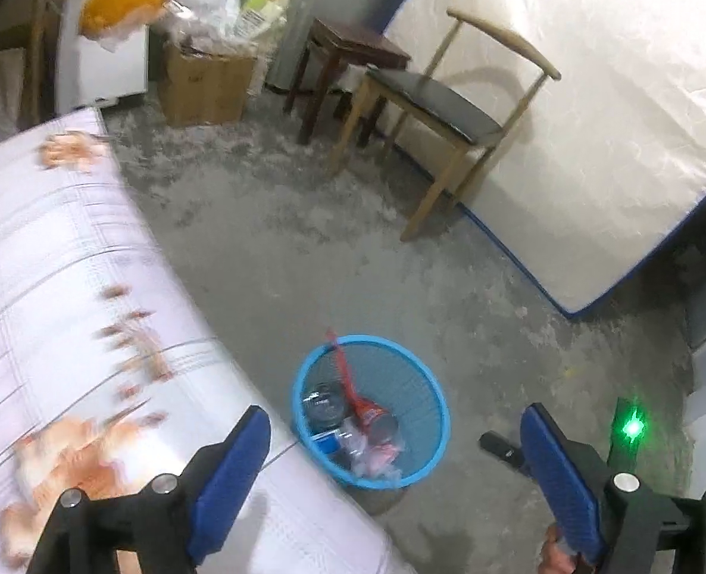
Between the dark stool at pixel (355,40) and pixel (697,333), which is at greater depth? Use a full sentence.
When the dark stool at pixel (355,40) and pixel (697,333) are compared by camera distance, the farther is pixel (697,333).
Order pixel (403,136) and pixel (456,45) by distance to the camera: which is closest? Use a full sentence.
Weighing pixel (403,136) against pixel (456,45) for camera distance, the nearer is pixel (456,45).
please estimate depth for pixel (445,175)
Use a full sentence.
The distance between the lens and pixel (445,175) is 96.7 cm.
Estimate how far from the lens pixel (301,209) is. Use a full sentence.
Pixel (301,209) is at a depth of 108.2 cm.
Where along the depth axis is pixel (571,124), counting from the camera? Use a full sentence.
The distance from the camera to pixel (571,124) is 102.7 cm.
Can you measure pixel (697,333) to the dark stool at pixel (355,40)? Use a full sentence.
The actual distance between pixel (697,333) and the dark stool at pixel (355,40) is close to 295.6 cm.
